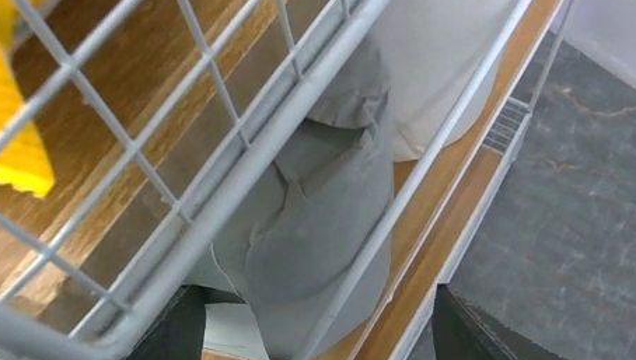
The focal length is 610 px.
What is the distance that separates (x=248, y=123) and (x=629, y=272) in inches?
17.05

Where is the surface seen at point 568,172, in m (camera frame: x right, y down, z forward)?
(0.214, -0.005, 0.514)

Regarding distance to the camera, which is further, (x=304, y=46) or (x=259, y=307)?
(x=259, y=307)

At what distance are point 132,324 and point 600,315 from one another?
0.436 metres

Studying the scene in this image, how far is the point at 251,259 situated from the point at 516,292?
364 millimetres

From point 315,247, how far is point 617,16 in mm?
477

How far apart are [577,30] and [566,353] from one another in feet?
1.006

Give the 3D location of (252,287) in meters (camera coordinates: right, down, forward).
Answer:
(-0.017, 0.029, 0.159)

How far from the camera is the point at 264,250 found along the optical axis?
0.157 meters

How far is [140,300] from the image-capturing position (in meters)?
0.108

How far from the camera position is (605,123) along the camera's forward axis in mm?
533

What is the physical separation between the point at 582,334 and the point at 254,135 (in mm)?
402

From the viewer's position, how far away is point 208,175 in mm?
125

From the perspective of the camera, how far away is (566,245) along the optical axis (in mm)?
483

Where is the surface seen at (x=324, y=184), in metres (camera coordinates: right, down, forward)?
(0.002, 0.001, 0.163)

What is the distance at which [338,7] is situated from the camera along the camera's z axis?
5.56 inches

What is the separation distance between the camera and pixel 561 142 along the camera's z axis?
1.734ft

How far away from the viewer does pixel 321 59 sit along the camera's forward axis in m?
0.139

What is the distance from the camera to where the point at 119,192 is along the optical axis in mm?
115
